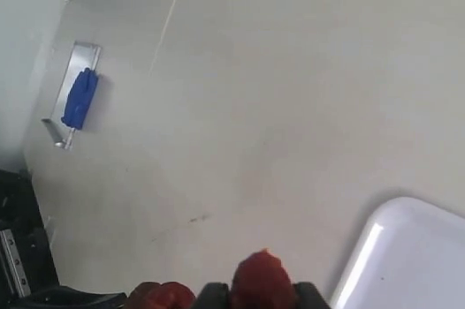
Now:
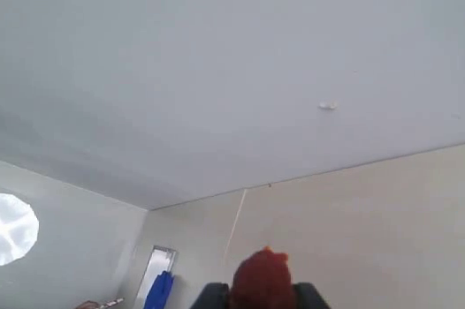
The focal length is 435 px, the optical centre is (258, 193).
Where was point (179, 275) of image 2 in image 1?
[104, 74]
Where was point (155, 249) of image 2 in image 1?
[76, 45]
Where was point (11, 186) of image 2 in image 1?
out of view
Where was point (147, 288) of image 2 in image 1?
[68, 85]
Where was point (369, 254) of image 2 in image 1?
[322, 46]
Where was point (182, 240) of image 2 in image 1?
[108, 34]
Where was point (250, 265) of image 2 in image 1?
moved
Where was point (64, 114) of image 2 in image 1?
out of view
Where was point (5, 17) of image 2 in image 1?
out of view
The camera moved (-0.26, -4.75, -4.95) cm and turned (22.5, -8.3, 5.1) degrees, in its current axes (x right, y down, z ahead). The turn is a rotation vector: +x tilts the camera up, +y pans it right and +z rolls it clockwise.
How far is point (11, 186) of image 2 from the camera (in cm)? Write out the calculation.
Same point in image 1: out of view, so can't triangulate
Depth: about 171.2 cm
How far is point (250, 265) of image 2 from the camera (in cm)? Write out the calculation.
Same point in image 1: it moved, so can't triangulate
Depth: about 10.4 cm
